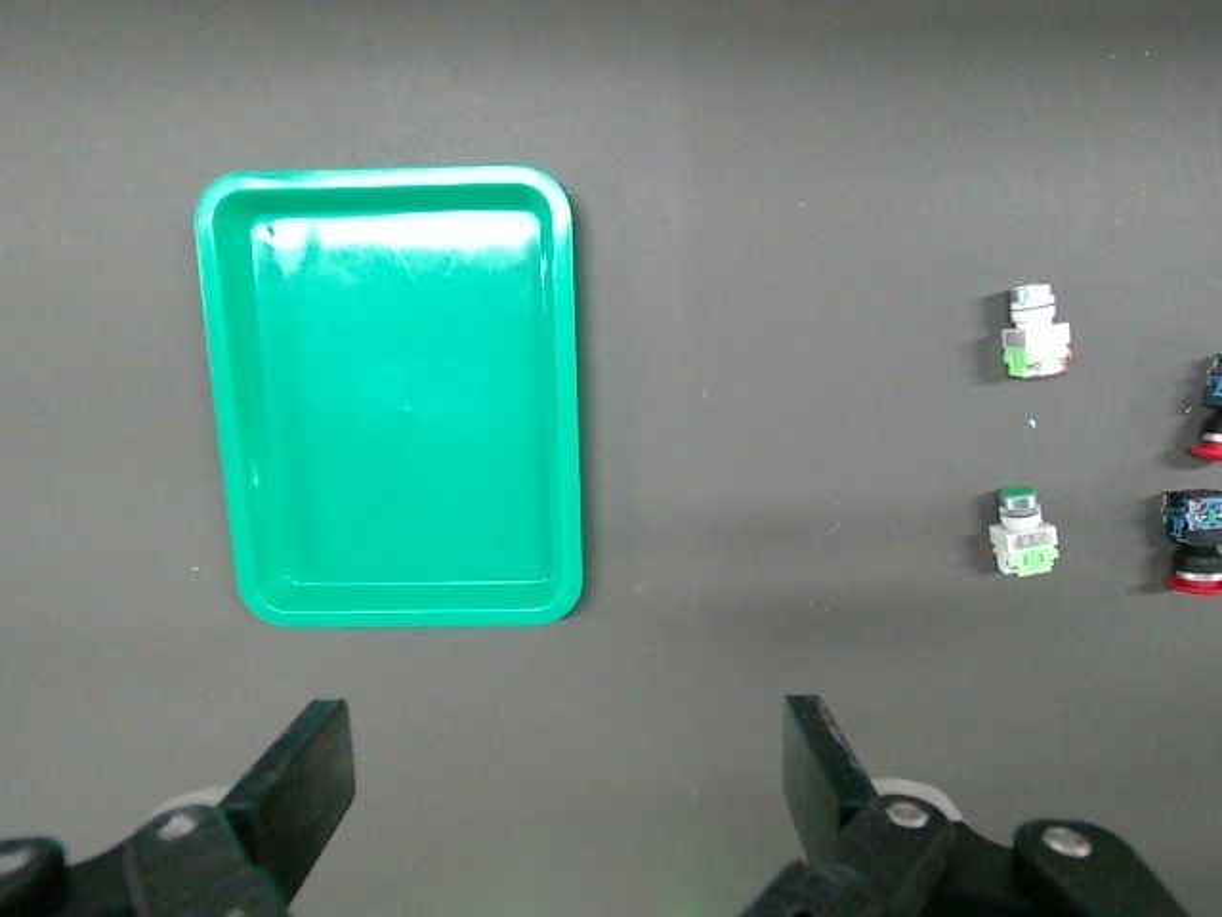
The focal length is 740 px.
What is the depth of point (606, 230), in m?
0.534
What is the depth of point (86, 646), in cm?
60.4
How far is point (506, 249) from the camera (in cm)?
53.7
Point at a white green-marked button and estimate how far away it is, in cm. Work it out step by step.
Position in the image: (1020, 532)
Opposite edges: (1020, 490), (1027, 576)
Size in the image = √((1027 − 1020)² + (576 − 490)²) = 86 px
Real size ≈ 6.4 cm
Distance = focal length × real size / size in the image = 740 × 6.4 / 86 = 55.1 cm
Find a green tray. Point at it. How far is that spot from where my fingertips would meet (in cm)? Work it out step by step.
Where the fingertips would meet: at (570, 746), depth ≈ 16.4 cm
Green tray: at (392, 392), depth ≈ 55.8 cm
Ahead = object depth − fingertip depth = 55.8 − 16.4 = 39.4 cm
Right of the fingertips ≈ -15.9 cm
Down from the fingertips ≈ -11.8 cm
Straight-line distance = √(ahead² + right² + down²) = √(39.4² + (-15.9)² + (-11.8)²) = 44.1 cm
